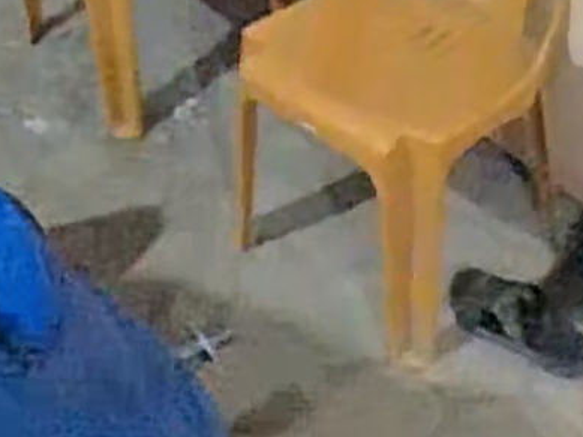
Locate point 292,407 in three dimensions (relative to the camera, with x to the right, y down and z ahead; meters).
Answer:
(0.002, 0.287, 1.722)

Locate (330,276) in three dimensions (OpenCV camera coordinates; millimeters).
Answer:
(67, 99, 1942)

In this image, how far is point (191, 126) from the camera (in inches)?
83.88

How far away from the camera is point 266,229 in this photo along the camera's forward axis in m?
1.96

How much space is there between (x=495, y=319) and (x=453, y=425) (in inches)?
7.88

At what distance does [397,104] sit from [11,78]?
870 millimetres

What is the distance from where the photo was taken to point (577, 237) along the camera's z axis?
1853 mm

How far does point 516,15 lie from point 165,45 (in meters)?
0.91

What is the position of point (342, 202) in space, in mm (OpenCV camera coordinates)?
(86, -26, 1904)

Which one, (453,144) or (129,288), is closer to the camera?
(453,144)

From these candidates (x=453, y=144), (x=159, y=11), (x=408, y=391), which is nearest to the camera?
(x=453, y=144)

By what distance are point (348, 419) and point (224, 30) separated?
104.8 cm

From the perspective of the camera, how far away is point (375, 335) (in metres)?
1.90

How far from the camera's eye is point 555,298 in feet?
5.87

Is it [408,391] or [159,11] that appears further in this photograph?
[159,11]

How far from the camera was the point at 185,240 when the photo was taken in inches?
80.49

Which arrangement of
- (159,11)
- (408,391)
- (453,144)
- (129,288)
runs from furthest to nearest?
1. (159,11)
2. (129,288)
3. (408,391)
4. (453,144)

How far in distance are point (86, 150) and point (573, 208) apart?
887mm

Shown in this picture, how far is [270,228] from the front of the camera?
196.3cm

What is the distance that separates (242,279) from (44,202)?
1.297 feet

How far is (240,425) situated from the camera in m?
1.71

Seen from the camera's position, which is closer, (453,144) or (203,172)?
(453,144)

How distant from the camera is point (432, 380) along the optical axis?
1703mm
